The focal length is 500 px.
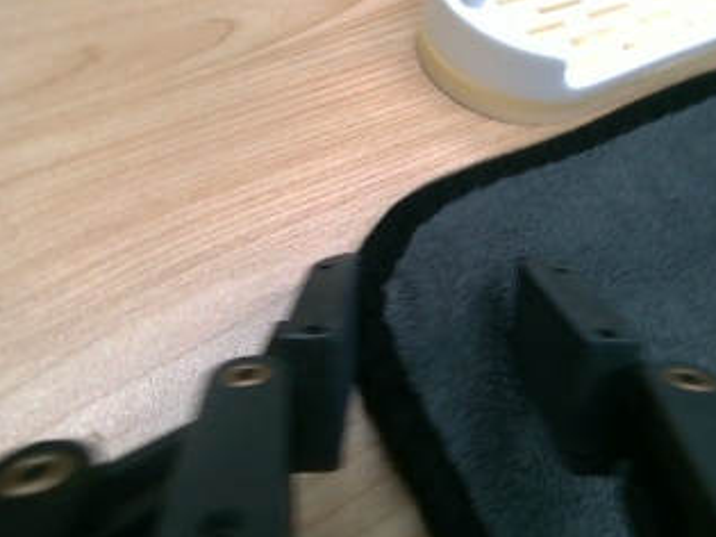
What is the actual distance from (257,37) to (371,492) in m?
0.14

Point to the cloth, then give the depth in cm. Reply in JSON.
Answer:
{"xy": [703, 224], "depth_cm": 12.4}

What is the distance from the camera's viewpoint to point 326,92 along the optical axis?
0.15m

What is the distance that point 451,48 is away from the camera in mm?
144

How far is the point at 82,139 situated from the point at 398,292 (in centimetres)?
10.0

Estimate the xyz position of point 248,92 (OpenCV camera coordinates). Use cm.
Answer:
(-3.3, -5.3, 15.1)

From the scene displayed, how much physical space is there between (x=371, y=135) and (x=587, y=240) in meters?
0.07

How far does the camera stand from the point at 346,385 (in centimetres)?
8.0

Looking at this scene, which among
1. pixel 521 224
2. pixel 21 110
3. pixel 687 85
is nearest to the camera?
pixel 521 224

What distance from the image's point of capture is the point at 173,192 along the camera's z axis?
0.13 meters

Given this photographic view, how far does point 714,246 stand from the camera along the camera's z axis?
4.71 inches

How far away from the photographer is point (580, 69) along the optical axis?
0.471 ft

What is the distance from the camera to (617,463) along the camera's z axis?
0.07 meters

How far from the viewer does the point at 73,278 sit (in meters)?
0.12

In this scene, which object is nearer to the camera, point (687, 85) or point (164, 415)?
point (164, 415)

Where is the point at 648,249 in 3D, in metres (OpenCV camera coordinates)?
(0.071, -0.005, 0.116)

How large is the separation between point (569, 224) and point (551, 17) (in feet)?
0.28

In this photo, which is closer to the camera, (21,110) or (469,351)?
(469,351)
